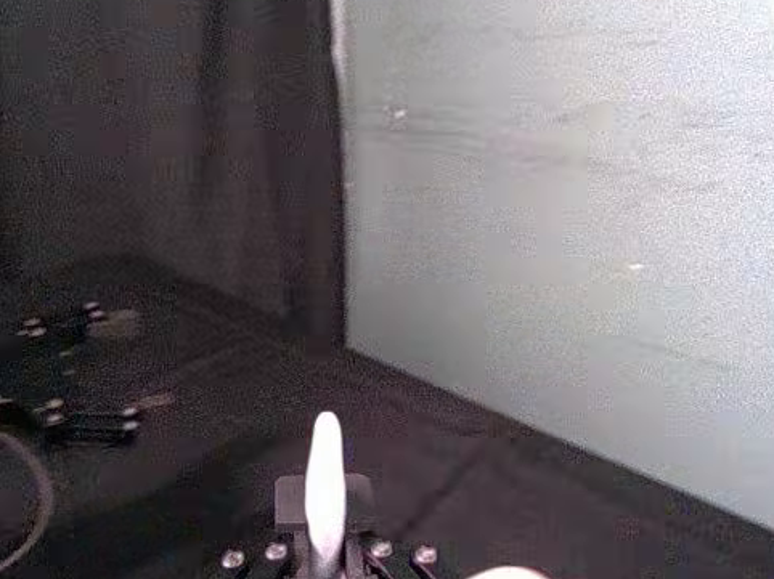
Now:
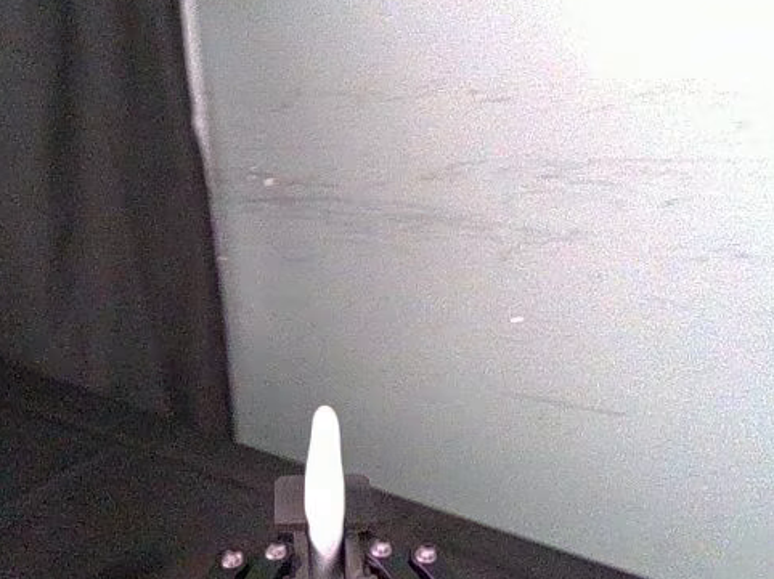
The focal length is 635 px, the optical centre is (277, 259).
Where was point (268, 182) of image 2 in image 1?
[399, 114]
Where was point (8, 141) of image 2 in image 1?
[165, 61]
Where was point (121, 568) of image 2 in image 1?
[255, 433]
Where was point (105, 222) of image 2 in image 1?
[243, 140]
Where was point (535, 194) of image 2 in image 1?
[673, 143]
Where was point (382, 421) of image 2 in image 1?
[486, 349]
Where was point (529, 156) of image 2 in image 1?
[672, 103]
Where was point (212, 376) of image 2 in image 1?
[328, 291]
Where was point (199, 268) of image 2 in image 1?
[326, 190]
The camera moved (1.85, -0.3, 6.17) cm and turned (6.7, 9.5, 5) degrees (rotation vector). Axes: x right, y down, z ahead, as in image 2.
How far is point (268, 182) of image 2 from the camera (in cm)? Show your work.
In image 1: (399, 114)
Lens distortion: small
With the camera's turn undone = (399, 114) rotated by (-6.7, -9.5, -5) degrees = (282, 187)
Disparity in x = 282 - 268 = 14 px
Pixels from centre = 282 - 277 = 5 px
Depth = (focal length * move right - pixels from centre * move ahead) / disparity = (635 * 1.85 - 5 * 6.17) / 14 = (1174.75 - 30.85) / 14 = 1143.9 / 14 = 81.7 cm
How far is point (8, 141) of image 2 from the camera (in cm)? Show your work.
In image 1: (165, 61)
Lens distortion: small
With the camera's turn undone = (165, 61) rotated by (-6.7, -9.5, -5) degrees = (43, 148)
Disparity in x = 43 - 8 = 35 px
Pixels from centre = 43 - 277 = -234 px
Depth = (focal length * move right - pixels from centre * move ahead) / disparity = (635 * 1.85 - (-234) * 6.17) / 35 = (1174.75 - (-1443.78)) / 35 = 2618.53 / 35 = 74.8 cm
